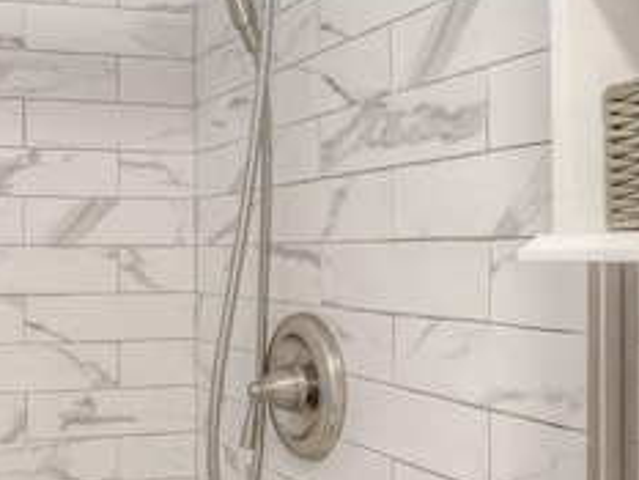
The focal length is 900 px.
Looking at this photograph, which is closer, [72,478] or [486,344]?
[486,344]

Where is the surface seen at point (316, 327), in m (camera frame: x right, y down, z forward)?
(-0.01, 0.12, 1.25)

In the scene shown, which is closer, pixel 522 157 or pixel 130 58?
pixel 522 157

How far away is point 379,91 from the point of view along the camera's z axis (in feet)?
3.71

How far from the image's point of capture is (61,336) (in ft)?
5.16

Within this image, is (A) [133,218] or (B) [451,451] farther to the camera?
(A) [133,218]

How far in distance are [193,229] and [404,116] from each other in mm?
703

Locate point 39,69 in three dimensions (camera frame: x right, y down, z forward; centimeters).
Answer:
(-50, -31, 156)

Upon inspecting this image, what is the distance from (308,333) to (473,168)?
0.38 meters

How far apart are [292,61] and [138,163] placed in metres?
0.44

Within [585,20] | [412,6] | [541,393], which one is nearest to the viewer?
[585,20]

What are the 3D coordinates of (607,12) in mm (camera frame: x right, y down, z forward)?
(197, -163, 709)

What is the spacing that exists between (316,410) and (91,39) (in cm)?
81

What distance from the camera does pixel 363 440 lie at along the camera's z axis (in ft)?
3.84

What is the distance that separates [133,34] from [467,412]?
0.99 meters

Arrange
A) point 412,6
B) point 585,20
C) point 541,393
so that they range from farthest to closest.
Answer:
point 412,6 > point 541,393 > point 585,20

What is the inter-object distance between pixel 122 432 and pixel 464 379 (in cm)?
84

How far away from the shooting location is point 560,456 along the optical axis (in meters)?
0.88

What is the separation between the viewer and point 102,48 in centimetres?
162

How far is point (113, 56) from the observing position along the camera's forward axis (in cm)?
163

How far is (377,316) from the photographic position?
1.15 meters

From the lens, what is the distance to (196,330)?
5.54ft

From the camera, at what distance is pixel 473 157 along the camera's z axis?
3.22ft
